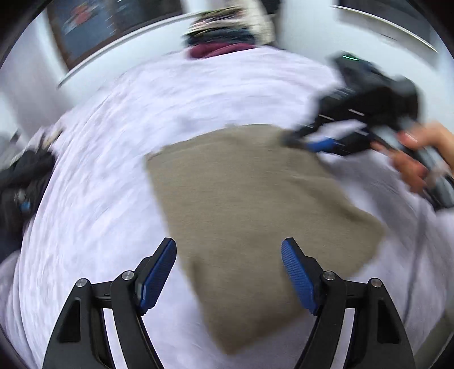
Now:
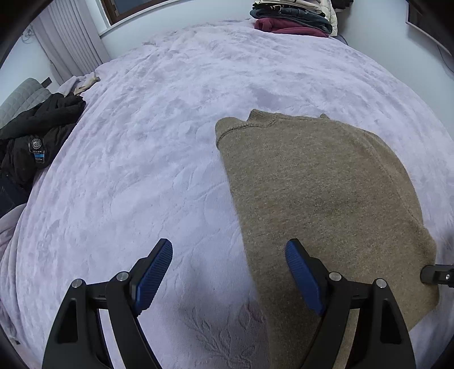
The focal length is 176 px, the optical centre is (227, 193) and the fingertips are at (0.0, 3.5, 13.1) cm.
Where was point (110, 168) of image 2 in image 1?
[86, 204]
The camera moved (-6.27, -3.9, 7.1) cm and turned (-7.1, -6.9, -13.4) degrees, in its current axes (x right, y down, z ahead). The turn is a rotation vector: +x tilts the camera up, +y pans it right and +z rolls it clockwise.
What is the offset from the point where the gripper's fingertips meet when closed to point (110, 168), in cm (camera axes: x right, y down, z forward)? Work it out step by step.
In image 1: (86, 204)
Lens distortion: too large to triangulate
Depth ≈ 24.5 cm
Right of the camera ≈ -19.7 cm
Down from the camera ≈ -4.2 cm
Offset = (right, down, depth) − fingertips = (-19.7, -4.2, 24.5) − (0.0, 3.5, 13.1) = (-19.7, -7.7, 11.4) cm
Between the fingers? no
